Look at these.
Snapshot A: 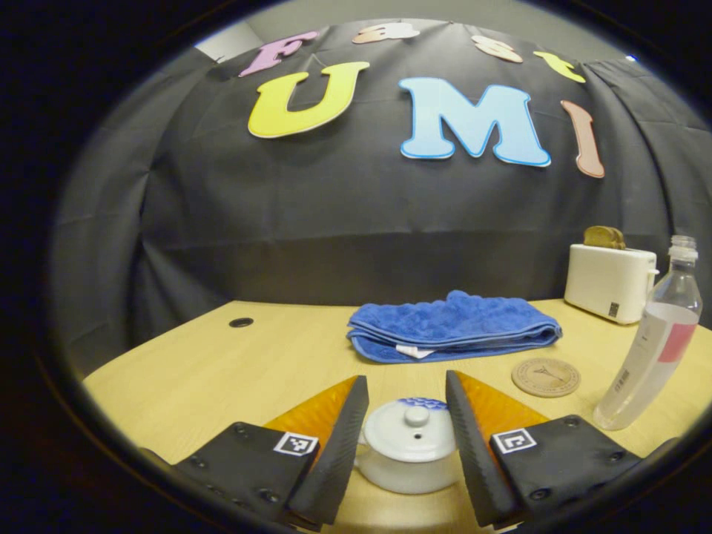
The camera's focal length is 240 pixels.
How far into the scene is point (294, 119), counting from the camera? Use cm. 47.9
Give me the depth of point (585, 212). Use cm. 37.2
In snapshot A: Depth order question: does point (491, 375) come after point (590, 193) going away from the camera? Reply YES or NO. NO
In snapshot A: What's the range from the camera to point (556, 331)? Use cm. 23.2
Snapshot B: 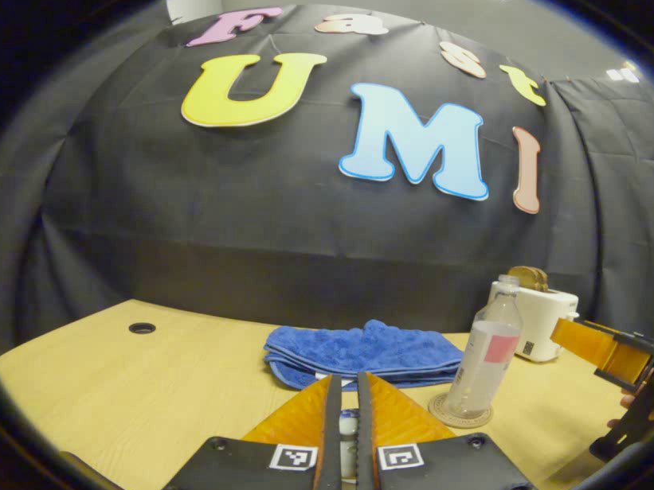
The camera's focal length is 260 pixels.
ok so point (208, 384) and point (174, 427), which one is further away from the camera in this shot point (208, 384)
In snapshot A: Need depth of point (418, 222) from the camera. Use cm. 47.8
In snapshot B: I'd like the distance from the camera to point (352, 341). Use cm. 40.0
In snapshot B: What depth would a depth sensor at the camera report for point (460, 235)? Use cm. 53.1
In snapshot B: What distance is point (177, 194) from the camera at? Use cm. 47.1
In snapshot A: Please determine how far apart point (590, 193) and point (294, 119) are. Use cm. 80.1
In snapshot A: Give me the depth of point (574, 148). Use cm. 34.9
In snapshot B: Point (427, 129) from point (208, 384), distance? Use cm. 70.6
